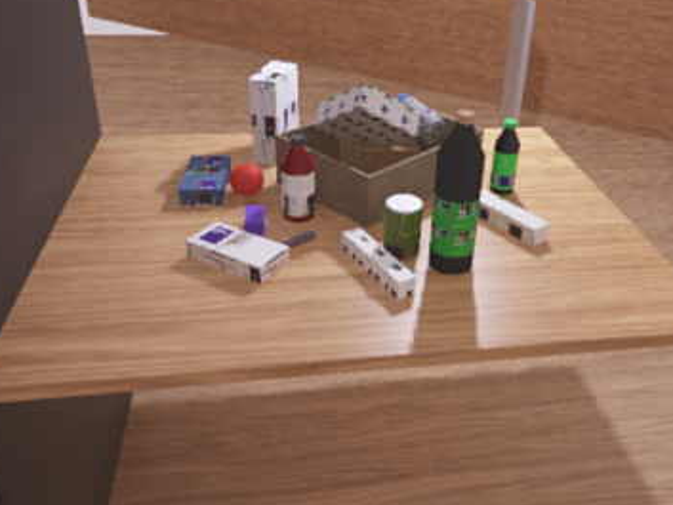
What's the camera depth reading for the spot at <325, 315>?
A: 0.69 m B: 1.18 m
B
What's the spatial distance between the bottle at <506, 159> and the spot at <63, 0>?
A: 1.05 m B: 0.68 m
A
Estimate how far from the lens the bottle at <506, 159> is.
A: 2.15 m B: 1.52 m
B
